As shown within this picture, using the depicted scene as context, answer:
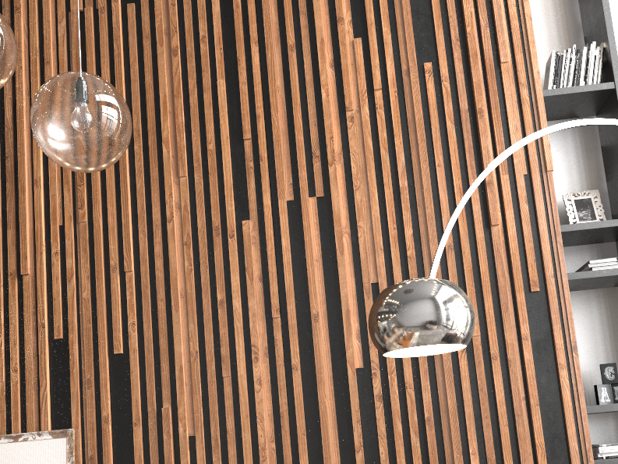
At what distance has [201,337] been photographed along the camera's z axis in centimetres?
372

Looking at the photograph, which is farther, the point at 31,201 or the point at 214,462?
the point at 31,201

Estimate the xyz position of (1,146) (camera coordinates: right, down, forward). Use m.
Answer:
(-1.80, -0.49, 4.16)

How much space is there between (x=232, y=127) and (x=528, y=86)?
1.68 metres

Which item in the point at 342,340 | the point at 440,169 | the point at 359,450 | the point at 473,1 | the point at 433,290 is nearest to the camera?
the point at 433,290

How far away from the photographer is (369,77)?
410 cm

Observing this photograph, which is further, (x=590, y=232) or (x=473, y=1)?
(x=473, y=1)

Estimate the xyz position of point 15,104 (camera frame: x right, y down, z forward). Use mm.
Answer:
(-1728, -732, 4232)

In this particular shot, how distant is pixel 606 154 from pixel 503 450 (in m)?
1.99

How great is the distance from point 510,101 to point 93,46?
8.01 ft

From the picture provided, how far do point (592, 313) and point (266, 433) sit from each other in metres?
2.09

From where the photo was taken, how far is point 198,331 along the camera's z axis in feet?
12.2

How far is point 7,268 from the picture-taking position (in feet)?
12.9

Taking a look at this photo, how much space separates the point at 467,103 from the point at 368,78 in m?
0.58

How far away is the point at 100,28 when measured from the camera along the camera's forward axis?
4304 millimetres

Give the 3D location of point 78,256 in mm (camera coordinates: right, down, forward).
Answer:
(-1305, 145, 3906)

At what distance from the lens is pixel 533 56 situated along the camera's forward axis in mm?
4024

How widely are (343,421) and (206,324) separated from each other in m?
0.91

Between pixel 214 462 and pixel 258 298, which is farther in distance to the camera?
pixel 258 298

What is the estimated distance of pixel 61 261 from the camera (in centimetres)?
392

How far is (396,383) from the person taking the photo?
3.53m

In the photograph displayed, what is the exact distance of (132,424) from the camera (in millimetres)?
3599

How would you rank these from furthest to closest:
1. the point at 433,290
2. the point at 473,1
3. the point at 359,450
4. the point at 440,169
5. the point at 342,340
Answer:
1. the point at 473,1
2. the point at 440,169
3. the point at 342,340
4. the point at 359,450
5. the point at 433,290
